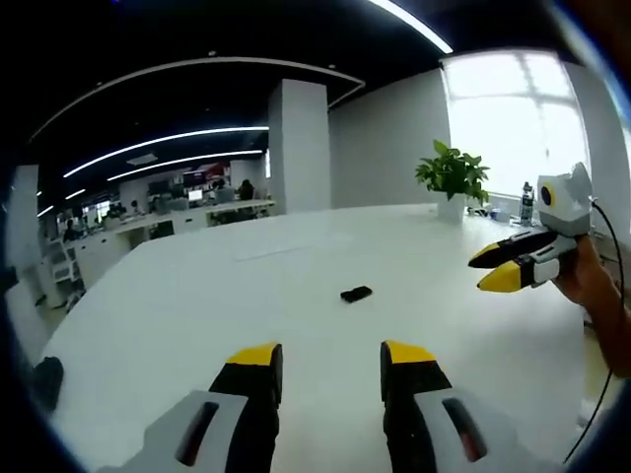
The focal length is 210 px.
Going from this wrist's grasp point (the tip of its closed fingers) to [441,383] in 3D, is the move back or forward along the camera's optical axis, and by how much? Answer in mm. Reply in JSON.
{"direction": "back", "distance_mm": 63}

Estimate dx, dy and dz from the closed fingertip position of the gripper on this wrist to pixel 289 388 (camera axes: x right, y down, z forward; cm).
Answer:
(-2.5, 6.2, 1.3)

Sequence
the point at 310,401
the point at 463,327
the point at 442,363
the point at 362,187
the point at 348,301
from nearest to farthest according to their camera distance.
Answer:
1. the point at 310,401
2. the point at 442,363
3. the point at 463,327
4. the point at 348,301
5. the point at 362,187

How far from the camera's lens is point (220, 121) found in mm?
3178

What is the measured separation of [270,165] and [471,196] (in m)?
2.35

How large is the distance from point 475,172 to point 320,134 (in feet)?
6.43

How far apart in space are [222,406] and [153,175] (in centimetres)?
615.4

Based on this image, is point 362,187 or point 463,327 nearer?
point 463,327

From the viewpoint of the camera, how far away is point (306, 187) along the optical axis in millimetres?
2339

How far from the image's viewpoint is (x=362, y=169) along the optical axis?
3067mm

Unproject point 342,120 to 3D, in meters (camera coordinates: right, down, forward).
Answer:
(0.311, -2.202, 3.163)

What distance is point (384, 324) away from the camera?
0.697ft

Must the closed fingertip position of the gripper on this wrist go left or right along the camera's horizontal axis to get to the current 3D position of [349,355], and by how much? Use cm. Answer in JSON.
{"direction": "right", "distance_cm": 2.5}

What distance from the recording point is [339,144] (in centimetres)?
336.5

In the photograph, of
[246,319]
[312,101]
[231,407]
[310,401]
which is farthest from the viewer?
[312,101]

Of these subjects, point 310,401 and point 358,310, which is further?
point 358,310

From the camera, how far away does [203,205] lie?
11.052ft

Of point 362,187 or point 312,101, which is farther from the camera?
point 362,187

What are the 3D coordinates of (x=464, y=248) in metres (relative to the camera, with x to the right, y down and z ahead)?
(0.348, 0.004, 0.437)

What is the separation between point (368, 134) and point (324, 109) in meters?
0.93

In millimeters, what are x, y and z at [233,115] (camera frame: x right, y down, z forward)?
(-1717, -2468, 3091)

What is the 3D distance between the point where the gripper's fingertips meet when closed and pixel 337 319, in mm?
109

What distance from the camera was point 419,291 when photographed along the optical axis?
274 millimetres

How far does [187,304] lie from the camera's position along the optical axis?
252 millimetres

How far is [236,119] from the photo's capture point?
3.28 m

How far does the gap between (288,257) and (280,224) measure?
0.40m

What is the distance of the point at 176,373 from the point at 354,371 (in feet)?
0.54
